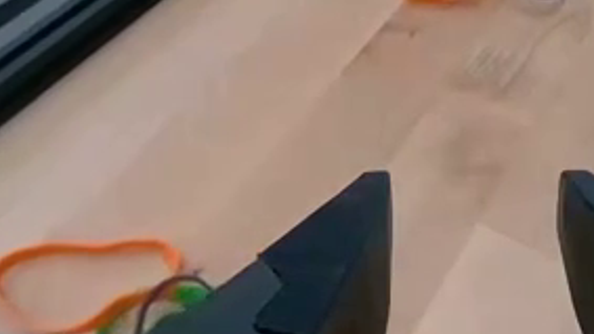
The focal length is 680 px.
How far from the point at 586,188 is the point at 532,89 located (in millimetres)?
237

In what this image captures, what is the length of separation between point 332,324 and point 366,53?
28.1cm

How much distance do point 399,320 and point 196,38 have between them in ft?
0.60

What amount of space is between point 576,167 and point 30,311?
0.22 m

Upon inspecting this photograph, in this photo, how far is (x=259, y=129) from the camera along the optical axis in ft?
1.04

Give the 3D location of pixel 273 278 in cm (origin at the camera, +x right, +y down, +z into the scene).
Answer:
(-0.2, 1.1, 7.3)

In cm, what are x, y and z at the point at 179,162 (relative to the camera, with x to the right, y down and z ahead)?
(-5.0, -0.3, 31.0)

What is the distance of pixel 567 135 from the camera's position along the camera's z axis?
295 mm

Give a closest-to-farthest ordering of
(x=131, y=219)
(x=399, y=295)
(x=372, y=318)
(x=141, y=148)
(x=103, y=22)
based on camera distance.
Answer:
(x=372, y=318) → (x=399, y=295) → (x=131, y=219) → (x=141, y=148) → (x=103, y=22)

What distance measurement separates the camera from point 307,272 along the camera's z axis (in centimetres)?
7.4

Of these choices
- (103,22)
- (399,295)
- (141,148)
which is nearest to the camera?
(399,295)

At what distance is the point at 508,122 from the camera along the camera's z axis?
30.3cm

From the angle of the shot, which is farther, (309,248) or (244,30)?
(244,30)

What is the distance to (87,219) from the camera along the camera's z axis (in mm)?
297

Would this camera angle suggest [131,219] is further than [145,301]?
Yes

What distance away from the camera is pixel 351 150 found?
0.997ft

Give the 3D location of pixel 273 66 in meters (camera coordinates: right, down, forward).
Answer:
(-0.011, -0.050, 0.339)

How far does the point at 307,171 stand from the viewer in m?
0.30

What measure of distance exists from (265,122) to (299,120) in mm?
15

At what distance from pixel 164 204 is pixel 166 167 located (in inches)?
0.76

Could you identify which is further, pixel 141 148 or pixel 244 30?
pixel 244 30

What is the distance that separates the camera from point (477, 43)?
336 millimetres

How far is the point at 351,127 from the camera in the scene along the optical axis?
31.1cm
